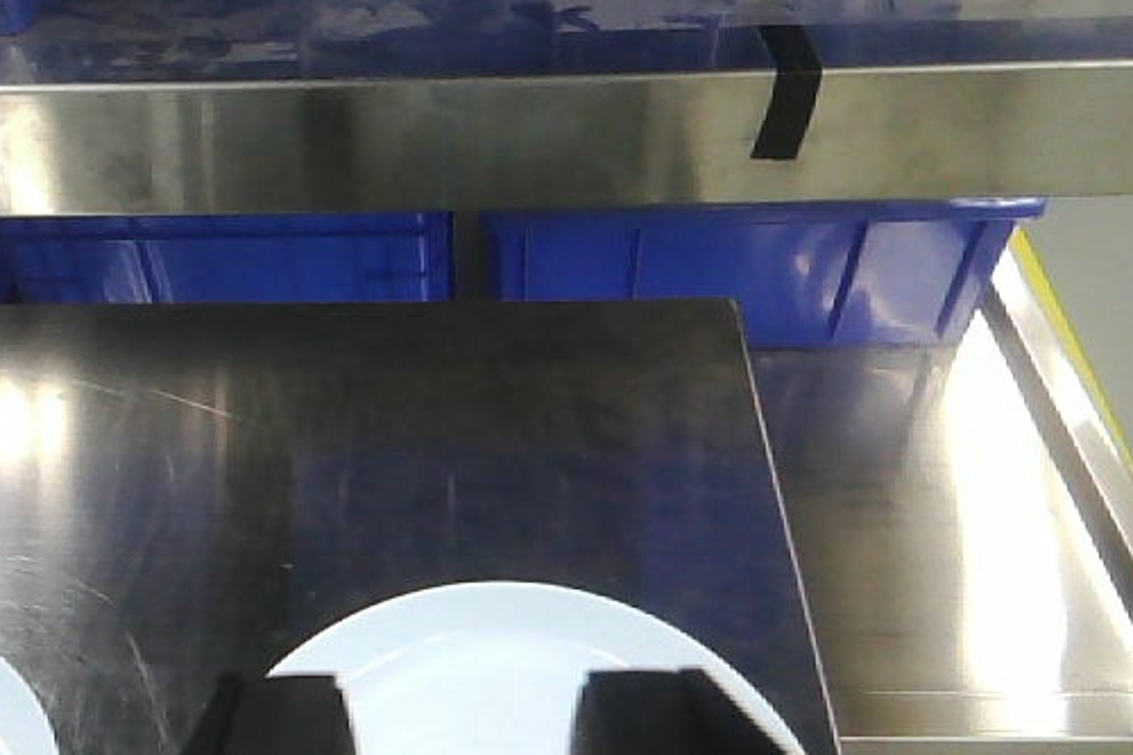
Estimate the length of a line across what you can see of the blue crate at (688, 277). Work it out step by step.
True size ~ 44.5 cm
Edge pixels: (496, 281), (992, 271)
Apparent size = sqrt((992 - 496)**2 + (281 - 271)**2) = 496 px
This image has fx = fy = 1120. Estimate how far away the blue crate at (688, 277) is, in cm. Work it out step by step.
Depth = focal length * true size / apparent size = 1120 * 44.5 / 496 = 100.5 cm
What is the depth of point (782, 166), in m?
0.45
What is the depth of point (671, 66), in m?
0.42
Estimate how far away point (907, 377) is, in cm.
104.9
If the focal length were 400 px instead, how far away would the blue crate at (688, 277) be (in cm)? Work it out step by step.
Depth = focal length * true size / apparent size = 400 * 44.5 / 496 = 35.9 cm
